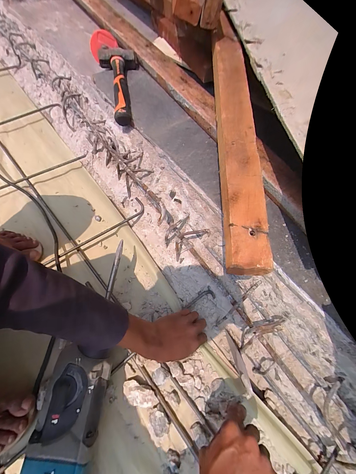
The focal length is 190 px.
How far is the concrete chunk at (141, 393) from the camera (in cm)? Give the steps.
Edges: (123, 386), (158, 402)
Actual size ~ 7.2 cm
Apparent size = sqrt((158 - 123)**2 + (402 - 386)**2) = 38 px
Distance = focal length * actual size / apparent size = 190 * 7.2 / 38 = 36.0 cm
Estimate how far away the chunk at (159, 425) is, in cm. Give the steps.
Edges: (154, 409), (164, 434)
Actual size ~ 4.8 cm
Apparent size = sqrt((164 - 154)**2 + (434 - 409)**2) = 27 px
Distance = focal length * actual size / apparent size = 190 * 4.8 / 27 = 33.8 cm
